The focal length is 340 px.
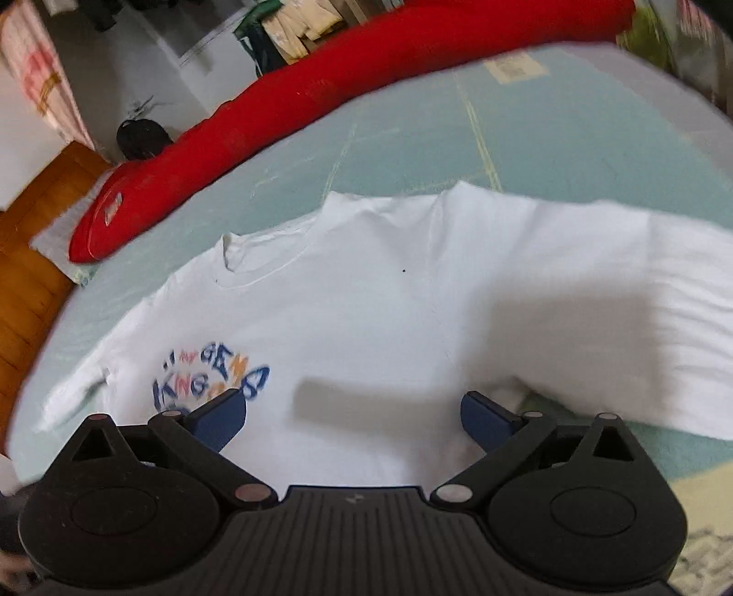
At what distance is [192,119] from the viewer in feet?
6.675

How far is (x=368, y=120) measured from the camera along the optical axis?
41.4cm

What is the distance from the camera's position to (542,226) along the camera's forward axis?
171 mm

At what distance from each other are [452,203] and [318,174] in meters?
0.223

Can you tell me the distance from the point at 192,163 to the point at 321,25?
1.157 meters

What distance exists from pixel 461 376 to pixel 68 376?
733 mm

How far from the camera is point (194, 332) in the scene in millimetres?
285

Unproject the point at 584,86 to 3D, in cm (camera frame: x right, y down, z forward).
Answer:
(25.8, -25.8, 25.4)

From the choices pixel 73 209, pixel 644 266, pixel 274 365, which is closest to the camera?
pixel 644 266

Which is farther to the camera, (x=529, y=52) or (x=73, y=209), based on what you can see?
(x=73, y=209)

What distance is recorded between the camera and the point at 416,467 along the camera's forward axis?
135 mm

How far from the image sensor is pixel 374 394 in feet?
0.546

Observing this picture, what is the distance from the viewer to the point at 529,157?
0.226 metres

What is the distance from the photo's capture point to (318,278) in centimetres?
24.0

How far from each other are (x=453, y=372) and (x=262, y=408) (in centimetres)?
11.4

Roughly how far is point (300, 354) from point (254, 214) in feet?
0.852

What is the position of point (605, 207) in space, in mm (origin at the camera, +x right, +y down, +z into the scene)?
(146, -63, 154)

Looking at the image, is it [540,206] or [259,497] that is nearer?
[259,497]

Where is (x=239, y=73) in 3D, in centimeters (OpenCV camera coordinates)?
(-83.1, -173.2, 188.6)

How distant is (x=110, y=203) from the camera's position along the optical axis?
0.898 metres

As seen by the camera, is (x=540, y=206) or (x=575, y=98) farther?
(x=575, y=98)

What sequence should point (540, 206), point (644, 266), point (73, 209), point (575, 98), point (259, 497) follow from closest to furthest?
point (259, 497) < point (644, 266) < point (540, 206) < point (575, 98) < point (73, 209)

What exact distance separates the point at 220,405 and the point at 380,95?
1.744 ft
